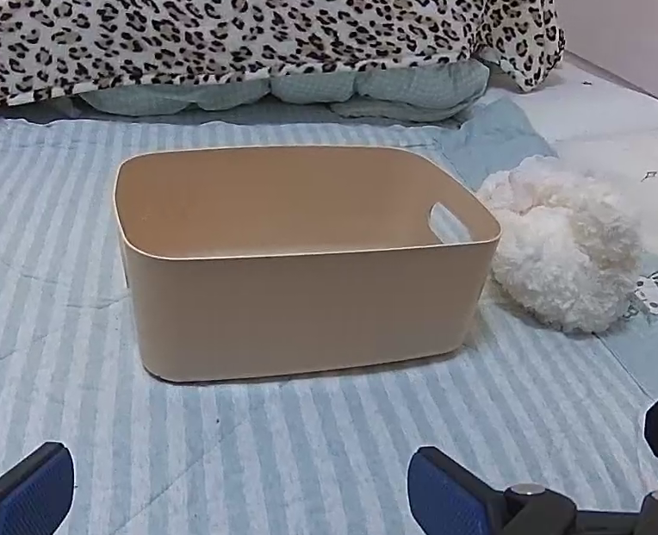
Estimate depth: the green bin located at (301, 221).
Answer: No green bin in view
Give the pixel coordinates of a fluffy white plush toy.
Answer: (565, 248)
